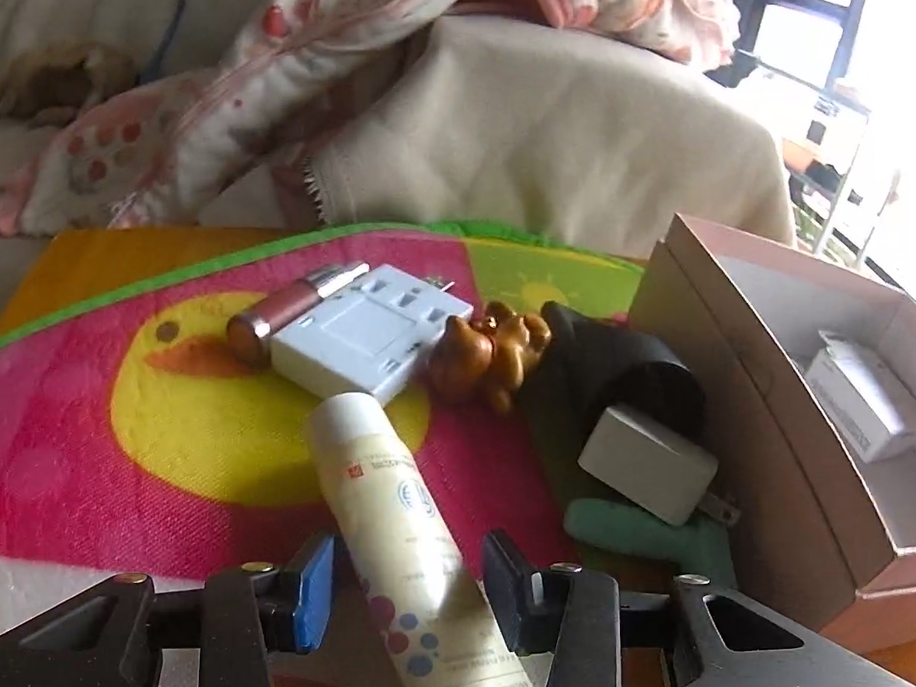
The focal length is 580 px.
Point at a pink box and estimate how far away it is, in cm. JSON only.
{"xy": [841, 535], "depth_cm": 12.7}
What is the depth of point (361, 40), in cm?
30.1
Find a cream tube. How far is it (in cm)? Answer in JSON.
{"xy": [444, 644], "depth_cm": 11.6}
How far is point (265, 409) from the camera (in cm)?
20.5
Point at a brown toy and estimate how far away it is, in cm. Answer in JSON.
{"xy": [487, 357], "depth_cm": 20.9}
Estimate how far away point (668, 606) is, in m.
0.089
